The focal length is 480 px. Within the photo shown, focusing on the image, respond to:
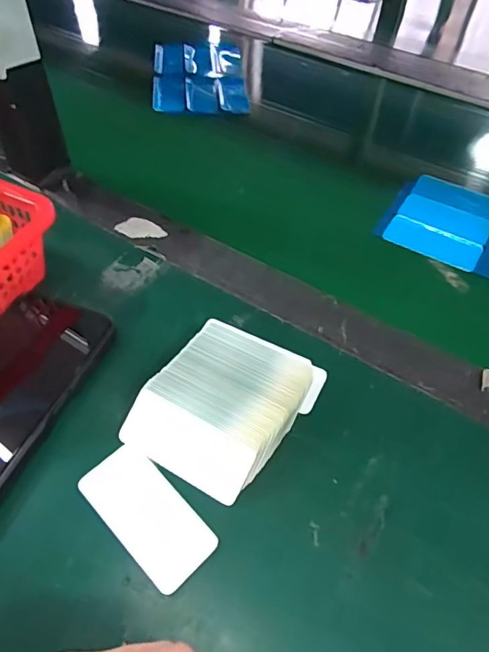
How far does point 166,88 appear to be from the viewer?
23.44 inches

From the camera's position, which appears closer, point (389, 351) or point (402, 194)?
point (389, 351)

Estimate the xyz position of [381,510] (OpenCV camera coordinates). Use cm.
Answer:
(7.8, 10.6, 27.3)

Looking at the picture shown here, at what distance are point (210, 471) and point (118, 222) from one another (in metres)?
0.249

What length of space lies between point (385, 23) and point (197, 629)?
1217 mm

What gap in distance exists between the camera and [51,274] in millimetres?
379

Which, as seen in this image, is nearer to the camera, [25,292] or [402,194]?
[25,292]

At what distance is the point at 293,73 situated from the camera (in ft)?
2.057

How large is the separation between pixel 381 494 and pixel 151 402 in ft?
0.481

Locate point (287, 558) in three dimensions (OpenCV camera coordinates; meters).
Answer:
(0.023, 0.125, 0.258)

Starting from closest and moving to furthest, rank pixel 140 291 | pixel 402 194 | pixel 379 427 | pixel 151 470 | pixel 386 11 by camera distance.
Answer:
pixel 151 470, pixel 379 427, pixel 140 291, pixel 402 194, pixel 386 11

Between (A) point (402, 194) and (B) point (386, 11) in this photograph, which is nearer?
(A) point (402, 194)

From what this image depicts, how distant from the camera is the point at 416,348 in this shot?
348 millimetres

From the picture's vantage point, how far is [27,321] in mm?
359

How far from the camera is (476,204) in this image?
0.471 m

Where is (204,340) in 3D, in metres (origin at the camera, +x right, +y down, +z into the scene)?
(-0.027, 0.010, 0.320)

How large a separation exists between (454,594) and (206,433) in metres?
0.155

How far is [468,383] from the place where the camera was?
330 mm

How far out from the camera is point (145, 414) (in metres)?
0.291

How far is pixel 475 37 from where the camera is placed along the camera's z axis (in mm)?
1055

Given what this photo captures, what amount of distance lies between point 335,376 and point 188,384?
0.101 metres

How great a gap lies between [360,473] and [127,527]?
13.7cm

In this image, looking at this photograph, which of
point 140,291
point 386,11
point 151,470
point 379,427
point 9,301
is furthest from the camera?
point 386,11
